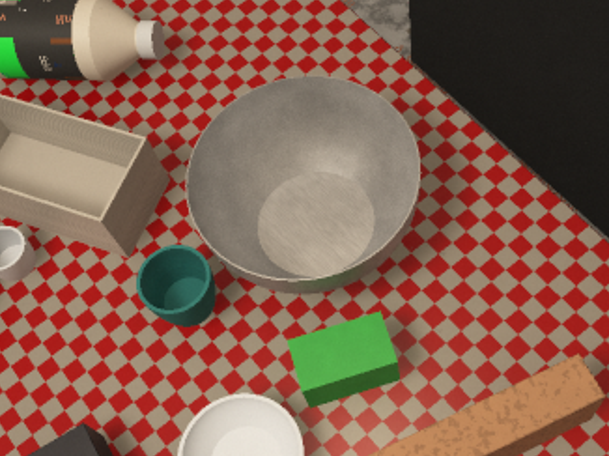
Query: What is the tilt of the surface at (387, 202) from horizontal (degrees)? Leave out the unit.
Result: 47
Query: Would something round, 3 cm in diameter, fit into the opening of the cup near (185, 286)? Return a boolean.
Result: True
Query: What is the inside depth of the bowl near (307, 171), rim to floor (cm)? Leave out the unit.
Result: 7
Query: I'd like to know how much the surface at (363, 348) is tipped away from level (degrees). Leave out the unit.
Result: 0
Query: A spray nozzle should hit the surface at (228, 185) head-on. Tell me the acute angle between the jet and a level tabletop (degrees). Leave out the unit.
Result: 33
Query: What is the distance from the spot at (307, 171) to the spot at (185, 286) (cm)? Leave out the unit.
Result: 13
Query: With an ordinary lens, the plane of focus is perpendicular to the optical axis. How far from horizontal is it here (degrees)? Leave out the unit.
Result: 29
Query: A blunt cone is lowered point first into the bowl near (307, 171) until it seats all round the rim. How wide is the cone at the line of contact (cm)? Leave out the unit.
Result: 16
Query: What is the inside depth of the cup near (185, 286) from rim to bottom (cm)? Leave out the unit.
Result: 4
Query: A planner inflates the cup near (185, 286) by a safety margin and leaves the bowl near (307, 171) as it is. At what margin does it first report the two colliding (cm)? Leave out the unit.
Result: 1
